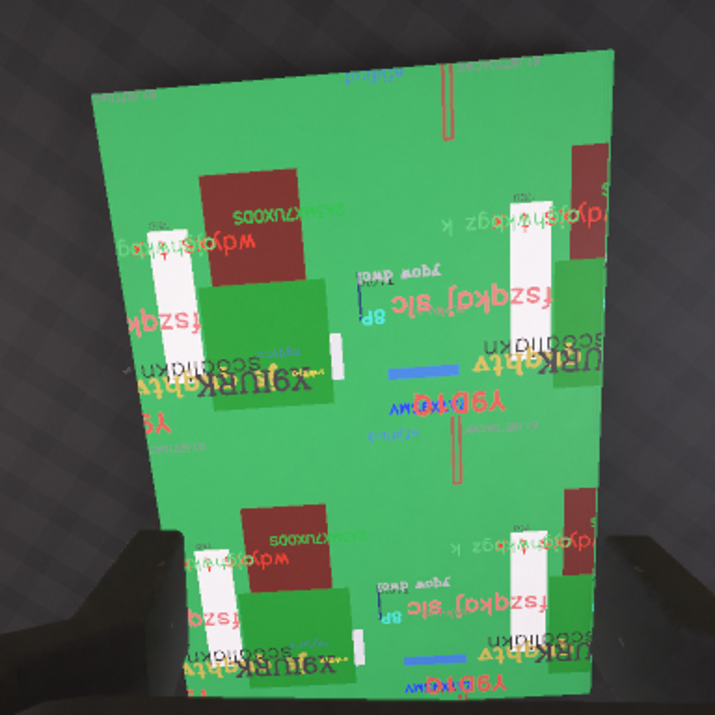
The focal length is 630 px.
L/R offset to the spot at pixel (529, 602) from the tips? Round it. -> 6 centimeters right.
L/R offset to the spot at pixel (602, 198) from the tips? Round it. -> 7 centimeters right.
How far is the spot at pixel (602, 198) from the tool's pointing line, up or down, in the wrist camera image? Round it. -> 6 centimeters up.
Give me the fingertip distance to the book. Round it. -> About 11 centimeters.
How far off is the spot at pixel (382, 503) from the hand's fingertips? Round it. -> About 12 centimeters.
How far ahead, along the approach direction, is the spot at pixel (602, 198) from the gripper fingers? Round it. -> About 11 centimeters.
